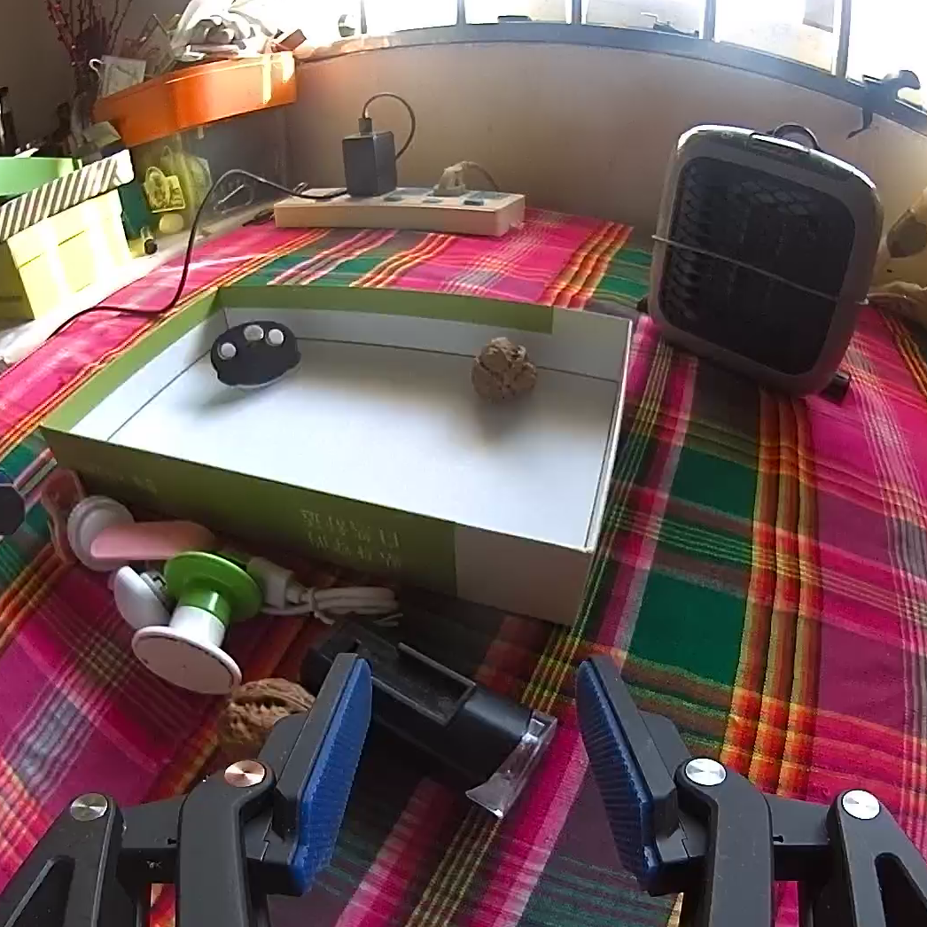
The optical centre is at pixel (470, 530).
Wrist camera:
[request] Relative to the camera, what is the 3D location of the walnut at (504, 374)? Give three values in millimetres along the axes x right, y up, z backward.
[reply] (15, 66, -224)
